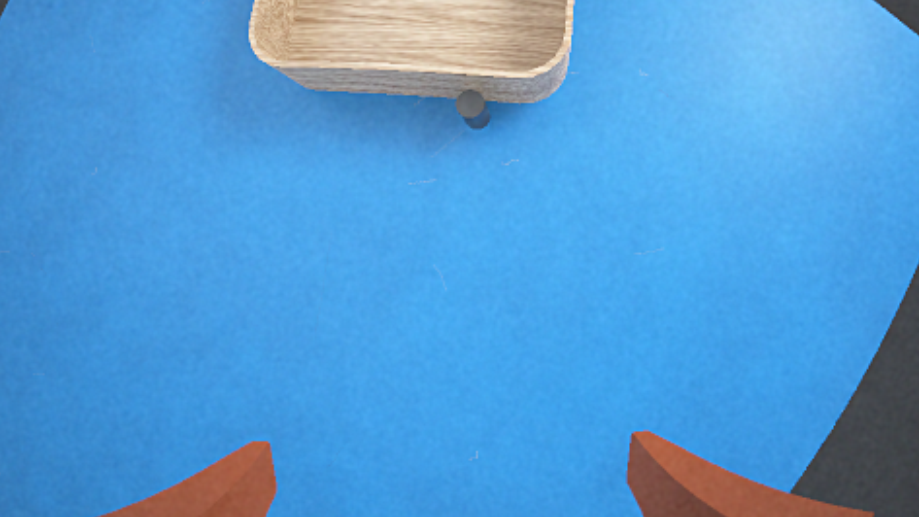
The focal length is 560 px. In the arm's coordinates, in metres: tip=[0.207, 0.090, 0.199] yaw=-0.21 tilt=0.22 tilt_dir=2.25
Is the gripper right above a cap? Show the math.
Cap: at (473, 109)
Spot straight below the gripper: (514, 315)
Gap right in the picture ~ -0.016 m
Gap up in the picture ~ 0.108 m
Picture right, in the arm's axes = (cos(yaw), sin(yaw)) = (cos(-0.21), sin(-0.21)) = (0.978, -0.208)
Picture up, in the arm's axes = (-sin(yaw), cos(yaw)) = (0.208, 0.978)
Move = gap right * picture right + gap up * picture up = -0.016 * (0.978, -0.208) + 0.108 * (0.208, 0.978) = (0.007, 0.109) m
New position = tip + move = (0.207, 0.090) + (0.007, 0.109) = (0.214, 0.199) m
Length of the move = sqrt(0.007**2 + 0.109**2) = 0.109 m
Lined up (within 0.02 m)? 0.109 >= 0.02, so no
